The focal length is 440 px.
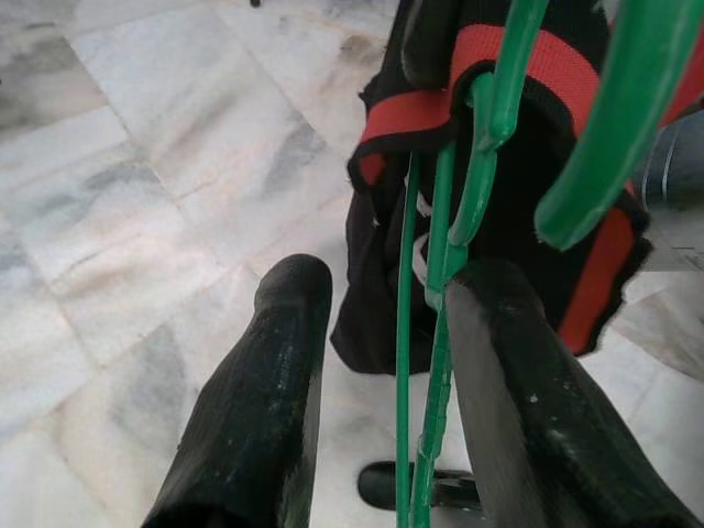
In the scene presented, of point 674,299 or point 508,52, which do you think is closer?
point 508,52

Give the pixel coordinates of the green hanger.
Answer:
[440, 276]

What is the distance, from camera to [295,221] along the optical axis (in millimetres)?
867

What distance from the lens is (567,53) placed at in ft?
0.350

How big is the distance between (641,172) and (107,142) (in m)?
0.983

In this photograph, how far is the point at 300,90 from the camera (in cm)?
98.3

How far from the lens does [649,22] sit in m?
0.066

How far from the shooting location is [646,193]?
285 mm

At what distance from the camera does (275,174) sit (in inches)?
35.63

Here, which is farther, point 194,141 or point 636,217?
point 194,141

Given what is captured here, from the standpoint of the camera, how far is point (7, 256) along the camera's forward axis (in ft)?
2.756

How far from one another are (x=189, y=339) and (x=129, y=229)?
262 mm

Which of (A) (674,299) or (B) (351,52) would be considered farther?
(B) (351,52)

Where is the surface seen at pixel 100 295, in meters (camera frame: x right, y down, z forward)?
(-0.471, 0.056, 0.813)

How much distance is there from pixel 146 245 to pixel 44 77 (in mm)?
517

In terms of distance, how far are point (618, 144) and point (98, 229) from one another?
0.959 m

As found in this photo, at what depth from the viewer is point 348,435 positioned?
0.725 m

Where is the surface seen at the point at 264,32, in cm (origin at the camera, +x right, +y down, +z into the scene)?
(-21.6, -55.5, 104.7)
